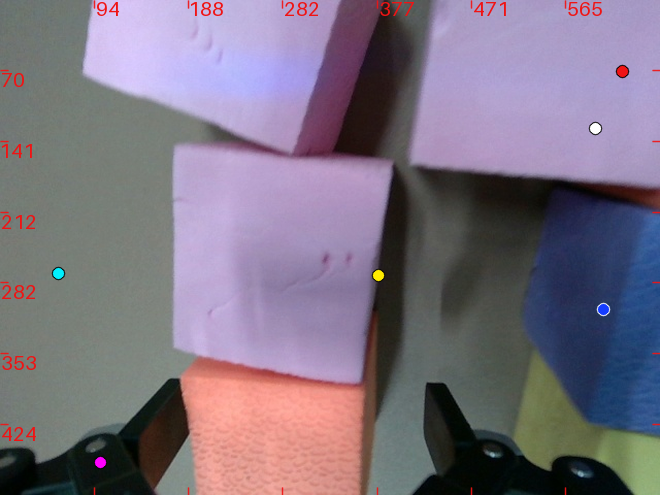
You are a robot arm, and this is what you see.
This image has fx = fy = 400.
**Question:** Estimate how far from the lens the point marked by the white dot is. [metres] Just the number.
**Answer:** 0.089

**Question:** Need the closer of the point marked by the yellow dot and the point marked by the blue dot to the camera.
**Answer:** point marked by the blue dot

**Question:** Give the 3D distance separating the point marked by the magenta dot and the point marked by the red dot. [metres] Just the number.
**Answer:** 0.150

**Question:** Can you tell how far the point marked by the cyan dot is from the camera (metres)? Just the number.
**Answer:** 0.194

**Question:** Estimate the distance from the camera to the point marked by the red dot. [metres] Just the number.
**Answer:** 0.086

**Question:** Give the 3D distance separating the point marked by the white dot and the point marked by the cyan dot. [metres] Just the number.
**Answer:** 0.224

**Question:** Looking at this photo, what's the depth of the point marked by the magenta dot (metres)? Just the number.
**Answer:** 0.097

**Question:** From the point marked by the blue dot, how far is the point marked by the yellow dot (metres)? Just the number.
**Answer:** 0.082

